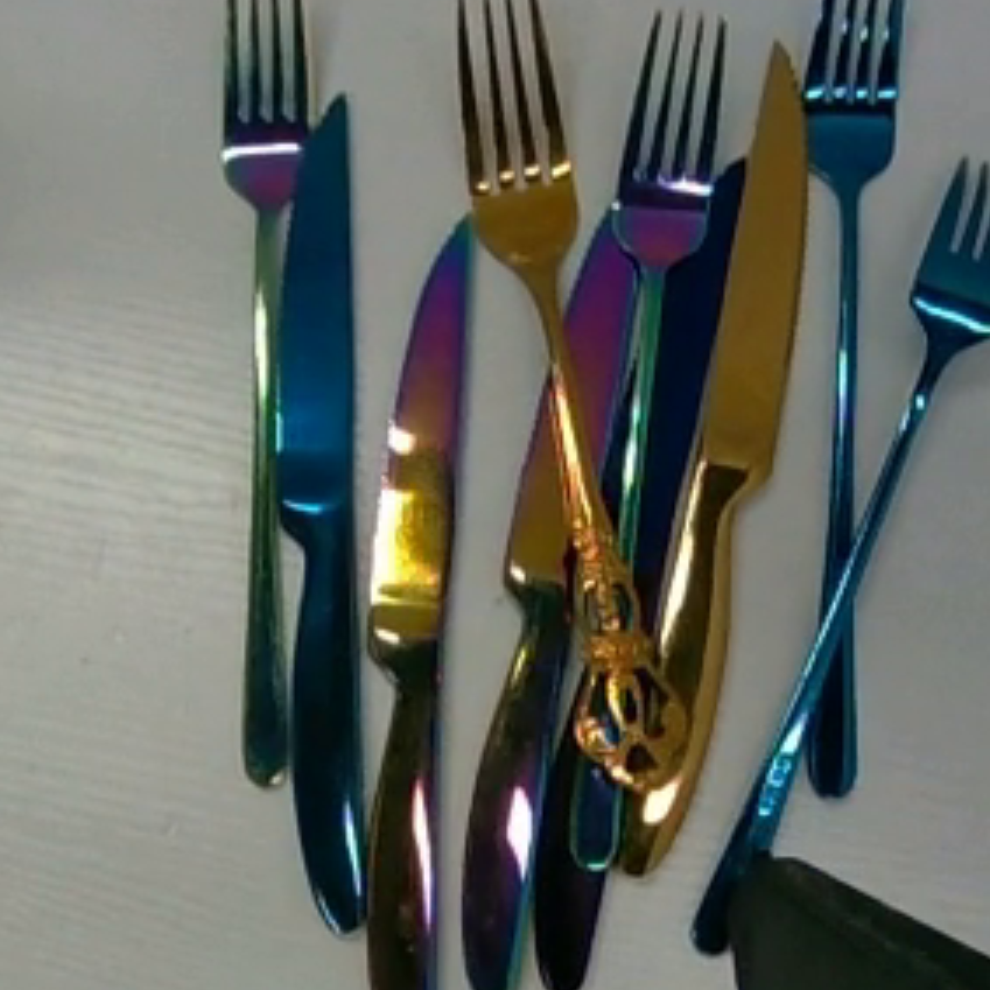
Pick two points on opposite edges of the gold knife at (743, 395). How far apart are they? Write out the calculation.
Real span ≈ 19.5 cm
Edges: (646, 872), (801, 114)
Span in the image = sqrt((801 - 646)^2 + (872 - 114)^2) = 774 px
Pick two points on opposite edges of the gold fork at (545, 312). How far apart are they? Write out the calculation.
Real span ≈ 21.0 cm
Edges: (480, 0), (644, 788)
Span in the image = sqrt((644 - 480)^2 + (788 - 0)^2) = 805 px
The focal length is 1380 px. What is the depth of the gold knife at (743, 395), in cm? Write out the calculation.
Distance from the camera = focal length * real span / span in the image = 1380 * 19.5 / 774 = 34.8 cm
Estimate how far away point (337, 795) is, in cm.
33.6
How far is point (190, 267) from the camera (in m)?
0.36
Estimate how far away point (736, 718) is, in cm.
33.2
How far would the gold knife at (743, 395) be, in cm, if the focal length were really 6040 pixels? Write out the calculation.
Distance from the camera = focal length * real span / span in the image = 6040 * 19.5 / 774 = 152.2 cm
